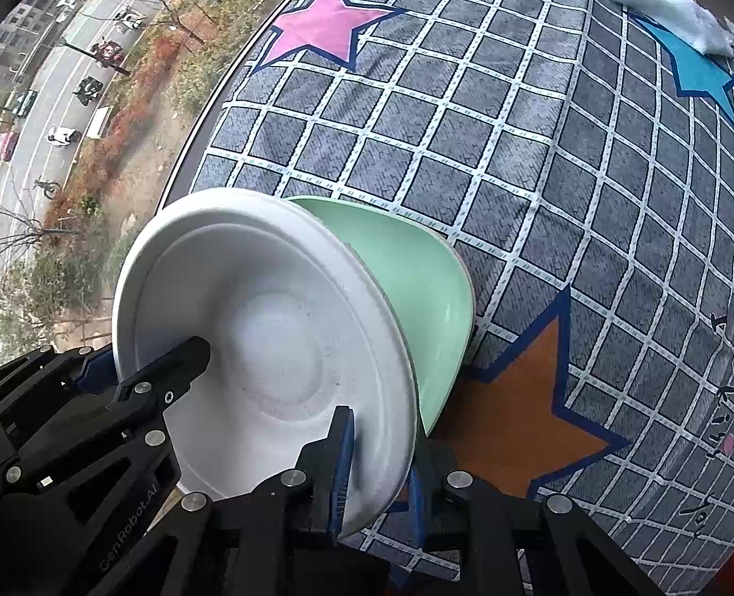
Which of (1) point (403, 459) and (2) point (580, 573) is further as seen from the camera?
(1) point (403, 459)

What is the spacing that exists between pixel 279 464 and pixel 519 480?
0.492ft

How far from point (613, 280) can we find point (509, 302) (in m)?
0.07

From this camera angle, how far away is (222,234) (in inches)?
4.04

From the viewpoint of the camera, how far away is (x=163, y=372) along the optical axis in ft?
0.34

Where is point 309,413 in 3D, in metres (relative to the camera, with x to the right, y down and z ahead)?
(-0.025, 0.050, 0.133)

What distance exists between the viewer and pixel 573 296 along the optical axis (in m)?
0.16

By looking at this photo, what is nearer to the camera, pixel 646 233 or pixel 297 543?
pixel 297 543

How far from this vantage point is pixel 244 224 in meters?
0.09

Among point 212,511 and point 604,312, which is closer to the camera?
point 212,511

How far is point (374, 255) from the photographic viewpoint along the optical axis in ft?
0.54

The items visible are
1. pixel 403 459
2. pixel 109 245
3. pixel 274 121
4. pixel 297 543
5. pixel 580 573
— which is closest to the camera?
pixel 580 573

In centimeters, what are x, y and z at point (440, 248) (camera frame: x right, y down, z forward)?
(3.2, -2.2, 14.0)

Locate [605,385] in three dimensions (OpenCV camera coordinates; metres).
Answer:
(0.145, 0.049, 0.154)

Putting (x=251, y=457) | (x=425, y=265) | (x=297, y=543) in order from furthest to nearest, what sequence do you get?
(x=425, y=265)
(x=251, y=457)
(x=297, y=543)

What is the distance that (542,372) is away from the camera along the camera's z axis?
163 millimetres

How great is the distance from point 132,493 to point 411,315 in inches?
5.57

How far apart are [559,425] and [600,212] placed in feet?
0.43

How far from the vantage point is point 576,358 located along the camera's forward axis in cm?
15.7

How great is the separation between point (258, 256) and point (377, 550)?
0.21 meters

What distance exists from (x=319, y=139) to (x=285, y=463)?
18.2 centimetres

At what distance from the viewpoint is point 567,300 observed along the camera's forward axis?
0.16m

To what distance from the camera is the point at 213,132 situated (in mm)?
202
